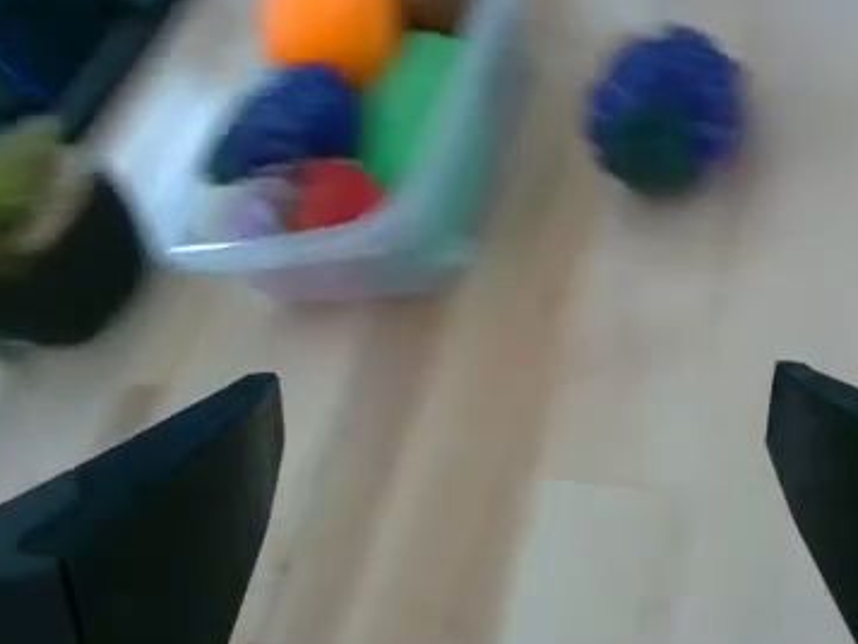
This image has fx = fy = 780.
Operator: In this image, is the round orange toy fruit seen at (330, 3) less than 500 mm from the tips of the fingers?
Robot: yep
